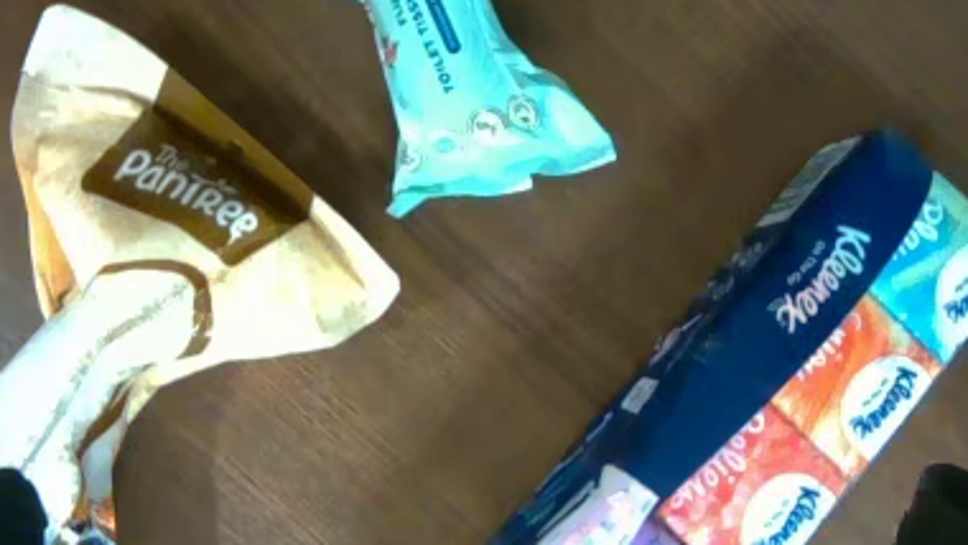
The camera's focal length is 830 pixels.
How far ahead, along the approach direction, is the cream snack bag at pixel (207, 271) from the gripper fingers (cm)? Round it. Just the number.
17

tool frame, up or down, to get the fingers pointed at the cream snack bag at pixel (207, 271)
down

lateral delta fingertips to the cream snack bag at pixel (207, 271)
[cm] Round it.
left by 10

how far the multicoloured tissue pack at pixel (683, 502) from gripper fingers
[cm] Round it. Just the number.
19

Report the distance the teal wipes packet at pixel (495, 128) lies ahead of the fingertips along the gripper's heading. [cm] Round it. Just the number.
20

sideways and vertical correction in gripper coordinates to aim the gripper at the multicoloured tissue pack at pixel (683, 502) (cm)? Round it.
right by 6 / down by 13

